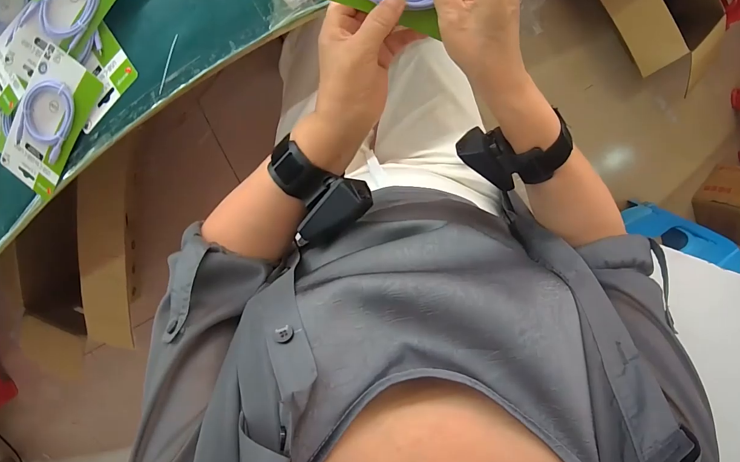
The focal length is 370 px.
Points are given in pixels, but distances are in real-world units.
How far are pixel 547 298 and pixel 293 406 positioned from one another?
0.525 ft

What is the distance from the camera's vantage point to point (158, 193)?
0.996 m

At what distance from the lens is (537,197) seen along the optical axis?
32.0 centimetres

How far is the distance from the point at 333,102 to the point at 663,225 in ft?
3.778

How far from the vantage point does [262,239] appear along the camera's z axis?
13.24 inches

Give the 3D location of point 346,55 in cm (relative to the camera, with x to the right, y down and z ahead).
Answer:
(-1.8, -12.9, 25.2)

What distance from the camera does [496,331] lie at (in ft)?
0.651

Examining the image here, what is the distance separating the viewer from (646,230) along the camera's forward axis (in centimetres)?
89.5

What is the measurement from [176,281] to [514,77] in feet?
1.002

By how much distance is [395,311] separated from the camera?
0.229 meters

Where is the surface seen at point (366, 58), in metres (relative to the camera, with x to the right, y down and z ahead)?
(-0.002, -0.127, 0.254)

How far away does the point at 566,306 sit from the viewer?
21.1 centimetres

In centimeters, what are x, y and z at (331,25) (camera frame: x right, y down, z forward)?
(-3.1, -16.3, 26.3)

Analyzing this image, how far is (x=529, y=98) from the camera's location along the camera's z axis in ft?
0.811

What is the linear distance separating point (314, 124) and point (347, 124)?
0.087 feet

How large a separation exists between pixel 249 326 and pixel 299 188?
4.92 inches

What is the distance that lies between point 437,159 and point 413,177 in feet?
0.277

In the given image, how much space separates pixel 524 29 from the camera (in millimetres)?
947
